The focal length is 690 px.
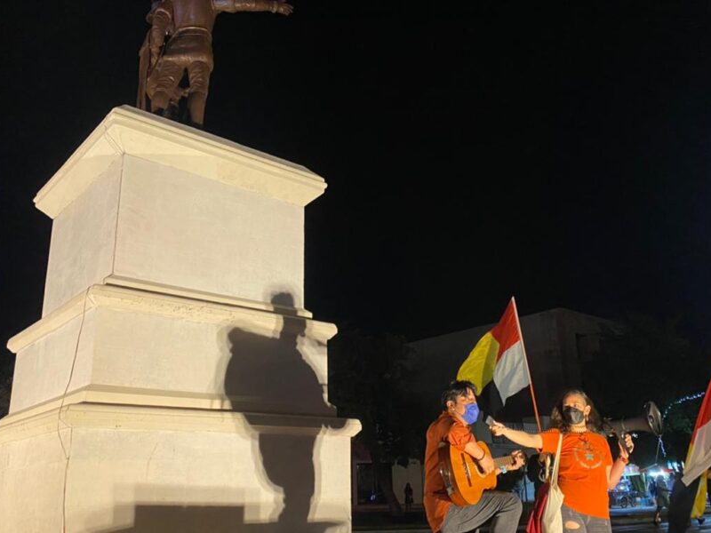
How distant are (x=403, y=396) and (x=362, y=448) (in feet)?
21.0

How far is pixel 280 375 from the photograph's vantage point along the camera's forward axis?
5.23m

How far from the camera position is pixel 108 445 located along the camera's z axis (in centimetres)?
417

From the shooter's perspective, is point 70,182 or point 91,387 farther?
point 70,182

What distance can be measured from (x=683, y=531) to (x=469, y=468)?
16.2 feet

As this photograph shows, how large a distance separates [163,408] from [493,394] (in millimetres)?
4123

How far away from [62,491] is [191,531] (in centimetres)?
85

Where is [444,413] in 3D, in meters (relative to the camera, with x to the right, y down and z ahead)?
(0.56, 0.92, 4.31)

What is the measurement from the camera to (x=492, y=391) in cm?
772

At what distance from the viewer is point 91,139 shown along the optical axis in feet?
17.0

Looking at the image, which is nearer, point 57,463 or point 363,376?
point 57,463

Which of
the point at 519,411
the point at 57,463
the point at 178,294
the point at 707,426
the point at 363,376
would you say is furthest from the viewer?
the point at 519,411

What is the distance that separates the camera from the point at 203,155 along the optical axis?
5367 mm

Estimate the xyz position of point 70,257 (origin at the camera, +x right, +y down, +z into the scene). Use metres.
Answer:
(-2.27, -0.07, 5.50)

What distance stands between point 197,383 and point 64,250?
183 centimetres

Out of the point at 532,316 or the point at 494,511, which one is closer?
the point at 494,511

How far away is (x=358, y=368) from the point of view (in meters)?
29.1

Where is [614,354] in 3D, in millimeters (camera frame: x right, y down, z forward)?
(12303, 4202, 32860)

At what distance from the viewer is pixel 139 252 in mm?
4900

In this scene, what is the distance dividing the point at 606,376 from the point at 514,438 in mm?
31094

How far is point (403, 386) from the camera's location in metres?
35.0

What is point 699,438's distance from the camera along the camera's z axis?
7.89m

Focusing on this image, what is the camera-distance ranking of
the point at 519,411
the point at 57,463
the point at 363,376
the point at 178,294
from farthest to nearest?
the point at 519,411, the point at 363,376, the point at 178,294, the point at 57,463
